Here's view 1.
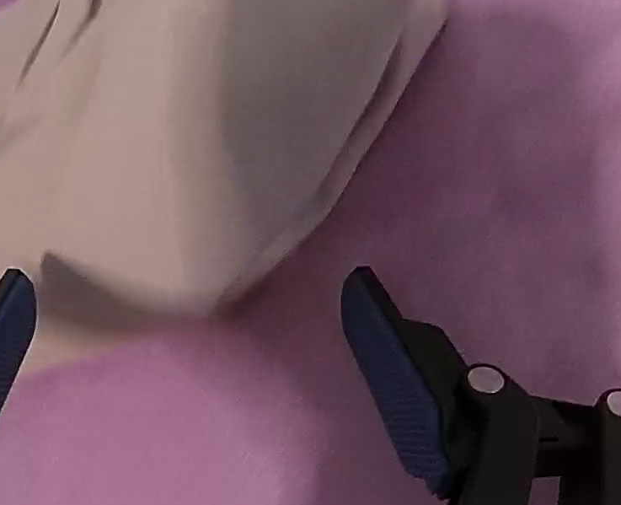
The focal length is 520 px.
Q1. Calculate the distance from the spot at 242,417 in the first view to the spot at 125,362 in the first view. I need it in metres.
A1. 0.052

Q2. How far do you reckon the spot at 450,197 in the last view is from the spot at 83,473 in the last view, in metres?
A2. 0.145

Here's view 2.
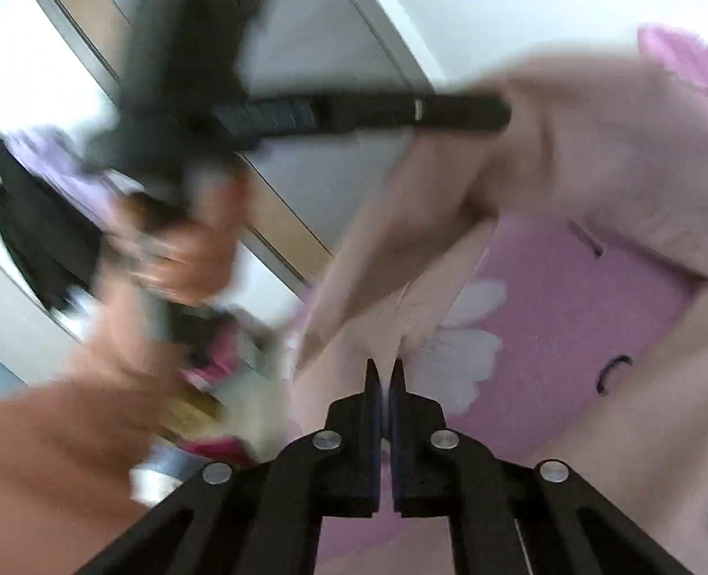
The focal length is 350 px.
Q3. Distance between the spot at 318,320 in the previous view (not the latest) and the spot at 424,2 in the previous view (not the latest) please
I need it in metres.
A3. 0.085

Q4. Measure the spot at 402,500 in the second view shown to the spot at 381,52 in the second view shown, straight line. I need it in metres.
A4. 1.334

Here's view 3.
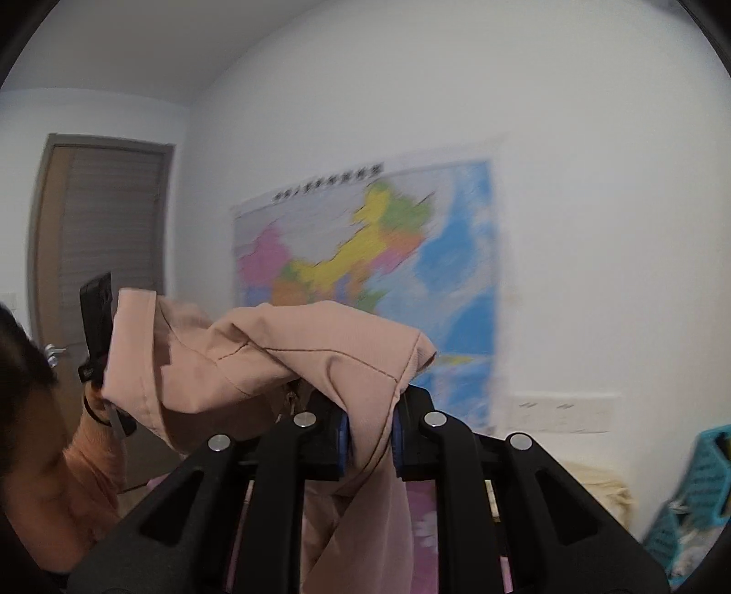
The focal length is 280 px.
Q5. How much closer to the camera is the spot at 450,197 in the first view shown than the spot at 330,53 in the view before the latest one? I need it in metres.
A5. 0.933

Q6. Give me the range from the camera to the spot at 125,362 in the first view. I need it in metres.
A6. 0.162

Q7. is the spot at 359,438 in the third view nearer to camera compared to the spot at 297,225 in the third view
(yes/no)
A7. yes

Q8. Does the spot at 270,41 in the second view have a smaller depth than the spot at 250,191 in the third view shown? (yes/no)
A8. no

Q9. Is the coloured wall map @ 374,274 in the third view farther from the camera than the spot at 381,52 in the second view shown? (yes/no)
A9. no

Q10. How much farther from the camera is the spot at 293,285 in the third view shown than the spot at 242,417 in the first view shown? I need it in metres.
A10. 0.625

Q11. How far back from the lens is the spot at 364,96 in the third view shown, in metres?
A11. 0.625

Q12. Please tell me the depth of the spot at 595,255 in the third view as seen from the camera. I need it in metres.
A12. 0.443

